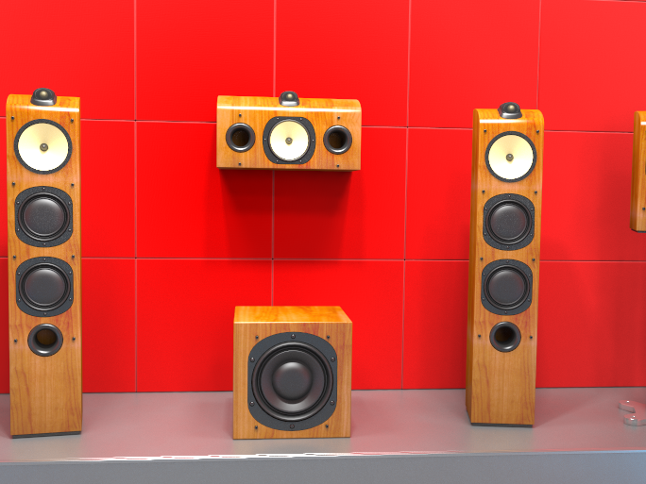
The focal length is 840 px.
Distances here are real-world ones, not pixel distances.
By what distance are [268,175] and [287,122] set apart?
0.30m

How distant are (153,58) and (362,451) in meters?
1.59

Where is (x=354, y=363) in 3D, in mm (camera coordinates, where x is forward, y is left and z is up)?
(3177, -121, -463)

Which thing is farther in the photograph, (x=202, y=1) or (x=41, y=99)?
(x=202, y=1)

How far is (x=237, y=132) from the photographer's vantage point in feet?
10.1

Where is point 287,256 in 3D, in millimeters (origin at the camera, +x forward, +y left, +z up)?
(3130, 132, -53)

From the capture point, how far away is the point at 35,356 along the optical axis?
8.28 feet

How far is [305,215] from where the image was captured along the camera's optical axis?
313 cm

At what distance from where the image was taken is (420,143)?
3148 millimetres

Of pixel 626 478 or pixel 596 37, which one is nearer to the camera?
pixel 626 478

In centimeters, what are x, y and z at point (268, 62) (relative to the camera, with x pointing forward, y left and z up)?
(308, 20, 66)

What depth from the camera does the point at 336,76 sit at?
3.10m

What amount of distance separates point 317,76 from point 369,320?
0.93 meters

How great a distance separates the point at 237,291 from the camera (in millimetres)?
3122

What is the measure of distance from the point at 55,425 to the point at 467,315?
1538 millimetres

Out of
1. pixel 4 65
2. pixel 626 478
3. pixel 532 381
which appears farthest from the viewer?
pixel 4 65

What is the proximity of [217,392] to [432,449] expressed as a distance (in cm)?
98

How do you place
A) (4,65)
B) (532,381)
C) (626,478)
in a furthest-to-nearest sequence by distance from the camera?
1. (4,65)
2. (532,381)
3. (626,478)

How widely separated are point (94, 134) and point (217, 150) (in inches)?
19.9

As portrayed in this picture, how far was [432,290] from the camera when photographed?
10.5 feet

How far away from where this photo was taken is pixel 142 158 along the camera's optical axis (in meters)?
3.06

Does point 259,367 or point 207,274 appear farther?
point 207,274

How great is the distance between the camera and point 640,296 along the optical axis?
3.26 metres
